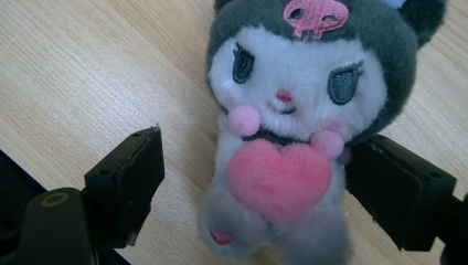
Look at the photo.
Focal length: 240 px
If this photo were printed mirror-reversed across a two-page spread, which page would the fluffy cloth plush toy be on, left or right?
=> left
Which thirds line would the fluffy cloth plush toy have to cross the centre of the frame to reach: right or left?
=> left
